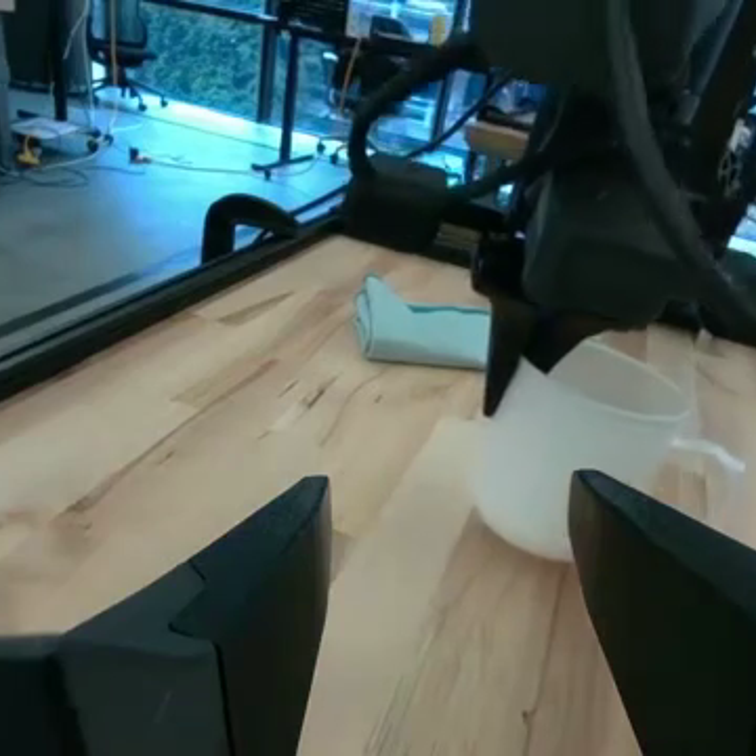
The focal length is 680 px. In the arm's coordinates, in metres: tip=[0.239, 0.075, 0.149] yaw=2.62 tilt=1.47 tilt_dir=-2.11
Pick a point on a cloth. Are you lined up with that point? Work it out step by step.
Cloth: at (421, 326)
Going straight down, the gripper lands: below the image
Gap right in the image ≈ 0.038 m
Gap up in the image ≈ 0.421 m
Image right, in the arm's axes = (cos(yaw), sin(yaw)) = (cos(2.62), sin(2.62)) = (-0.867, 0.498)
Image up, in the arm's axes = (-sin(yaw), cos(yaw)) = (-0.498, -0.867)
Move = gap right × image right + gap up × image up = 0.038 × (-0.867, 0.498) + 0.421 × (-0.498, -0.867) = (-0.243, -0.346) m
New position = tip + move = (0.239, 0.075) + (-0.243, -0.346) = (-0.004, -0.271) m
Distance to move = √((-0.243)² + (-0.346)²) = 0.423 m
Lined up (within 0.02 m)? 0.423 ≥ 0.02, so no
